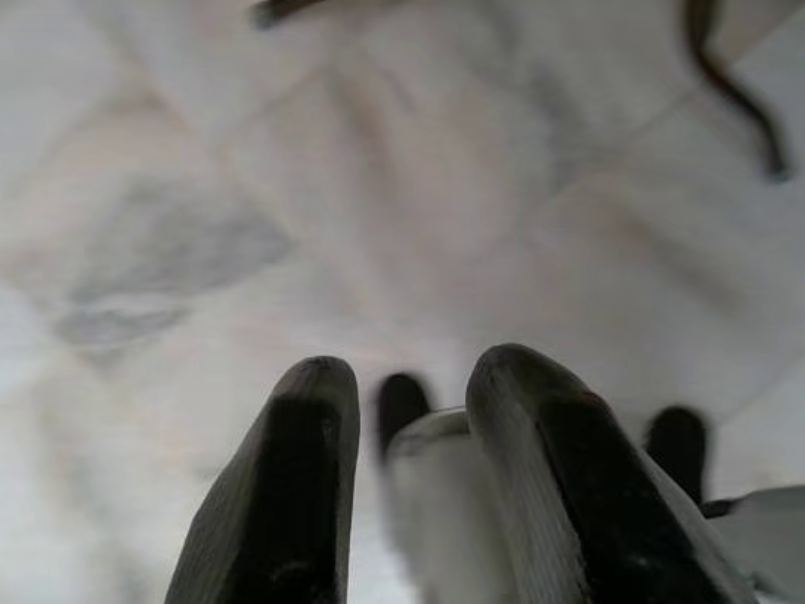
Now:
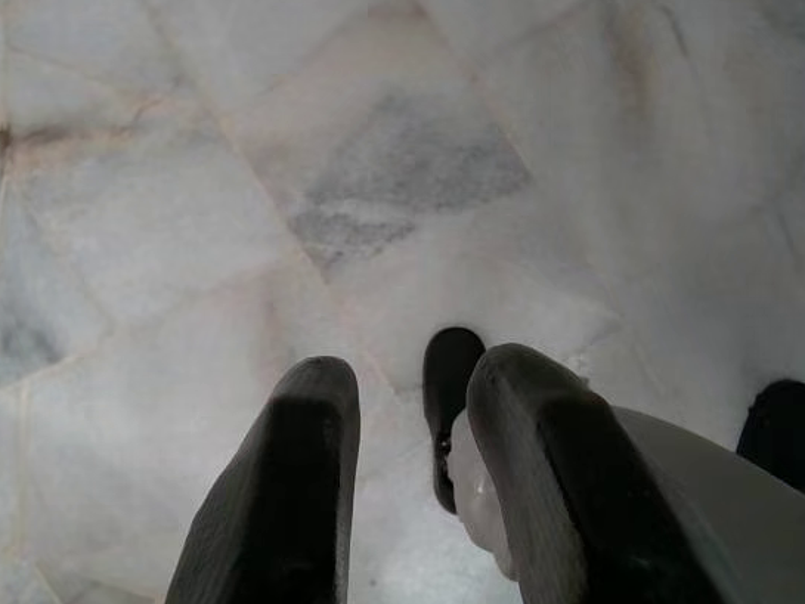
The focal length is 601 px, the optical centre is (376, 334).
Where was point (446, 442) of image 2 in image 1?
hidden
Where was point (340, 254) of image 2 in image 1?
[115, 351]
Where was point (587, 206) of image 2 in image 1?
[351, 261]
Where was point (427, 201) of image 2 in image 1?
[195, 282]
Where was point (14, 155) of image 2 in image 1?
out of view
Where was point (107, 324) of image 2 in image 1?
out of view
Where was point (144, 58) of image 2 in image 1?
out of view
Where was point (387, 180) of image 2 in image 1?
[151, 269]
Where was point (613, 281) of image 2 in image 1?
[390, 328]
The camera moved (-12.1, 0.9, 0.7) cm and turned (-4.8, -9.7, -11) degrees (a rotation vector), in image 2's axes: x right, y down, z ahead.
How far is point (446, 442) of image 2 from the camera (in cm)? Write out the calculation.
In image 1: hidden, so can't triangulate
Estimated depth ≈ 63.5 cm
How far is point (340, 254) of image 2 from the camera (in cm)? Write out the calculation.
In image 1: (115, 351)
Lens distortion: small
Without the rotation = (115, 351) rotated by (4.8, 9.7, 11) degrees = (233, 263)
Shift in x = 233 - 340 = -107 px
Pixels from centre = 233 - 376 = -143 px
Depth = (focal length · move right - pixels from centre · move ahead) / shift = (601 · (-12.1) - (-143) · 0.7) / (-107) = (-7272.1 - (-100.1)) / (-107) = -7172 / (-107) = 67.0 cm
